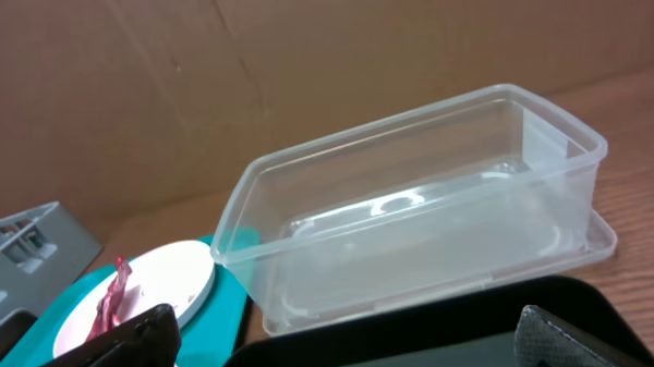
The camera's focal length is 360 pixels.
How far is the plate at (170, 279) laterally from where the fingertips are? left by 0.227 meters
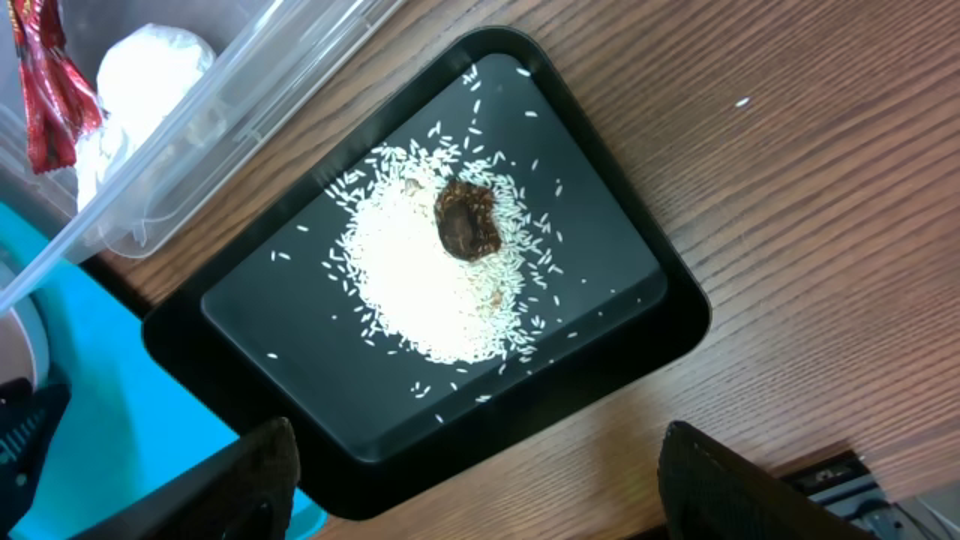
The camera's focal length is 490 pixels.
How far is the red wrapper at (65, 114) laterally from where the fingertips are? left by 0.202 meters
